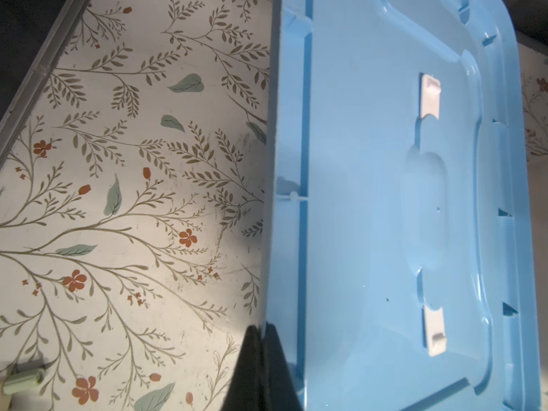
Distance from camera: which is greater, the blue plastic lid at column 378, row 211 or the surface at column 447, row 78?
the surface at column 447, row 78
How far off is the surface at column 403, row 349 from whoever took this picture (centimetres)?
about 13.4 cm
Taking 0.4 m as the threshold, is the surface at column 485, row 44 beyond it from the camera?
no
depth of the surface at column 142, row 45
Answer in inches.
about 8.5 in
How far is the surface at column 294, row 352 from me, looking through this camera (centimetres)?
about 10.3 cm
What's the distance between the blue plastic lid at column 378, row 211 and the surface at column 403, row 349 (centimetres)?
about 7.1 cm
